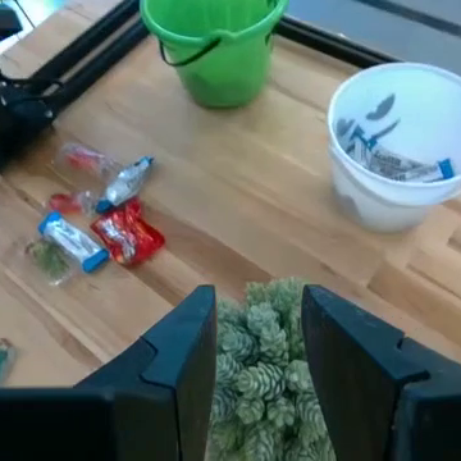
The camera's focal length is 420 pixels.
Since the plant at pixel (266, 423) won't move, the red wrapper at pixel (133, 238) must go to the right in the image to meet it.
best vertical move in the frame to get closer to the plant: down
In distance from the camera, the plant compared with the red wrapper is closer.
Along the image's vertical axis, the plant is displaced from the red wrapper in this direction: down.
